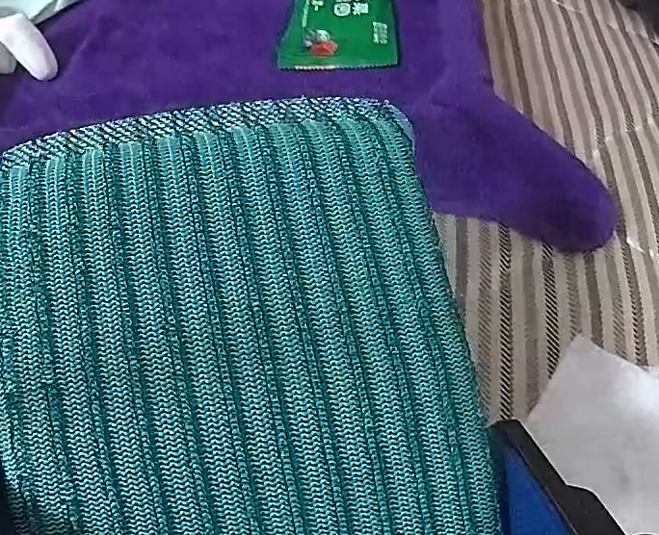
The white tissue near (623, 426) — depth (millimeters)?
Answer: 160mm or so.
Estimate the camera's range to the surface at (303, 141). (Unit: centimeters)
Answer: About 10.8cm from the camera.
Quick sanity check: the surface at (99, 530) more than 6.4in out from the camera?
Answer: No.
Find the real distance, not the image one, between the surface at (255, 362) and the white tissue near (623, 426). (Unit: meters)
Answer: It's about 0.125m.
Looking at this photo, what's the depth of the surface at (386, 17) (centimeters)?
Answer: The surface at (386, 17) sits about 27.4cm away.
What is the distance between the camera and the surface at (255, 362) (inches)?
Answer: Close to 3.8in.
